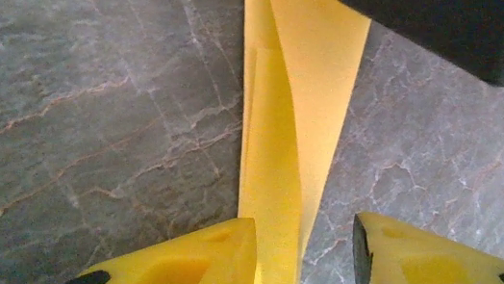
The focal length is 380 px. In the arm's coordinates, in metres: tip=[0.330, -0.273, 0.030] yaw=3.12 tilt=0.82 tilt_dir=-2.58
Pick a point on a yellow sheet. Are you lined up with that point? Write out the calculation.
Yellow sheet: pixel (305, 39)
Where the gripper would land, going straight down: (271, 219)
Gap right in the image ≈ 0.011 m
Gap up in the image ≈ 0.049 m
Image right, in the arm's axes = (cos(yaw), sin(yaw)) = (cos(3.12), sin(3.12)) = (-1.000, 0.022)
Image up, in the arm's axes = (-sin(yaw), cos(yaw)) = (-0.022, -1.000)
Move = gap right * image right + gap up * image up = 0.011 * (-1.000, 0.022) + 0.049 * (-0.022, -1.000) = (-0.012, -0.049) m
Target = tip + move = (0.330, -0.273) + (-0.012, -0.049) = (0.318, -0.322) m
Distance to move = sqrt((-0.012)^2 + (-0.049)^2) = 0.050 m
Lined up (within 0.02 m)? 0.050 >= 0.02, so no
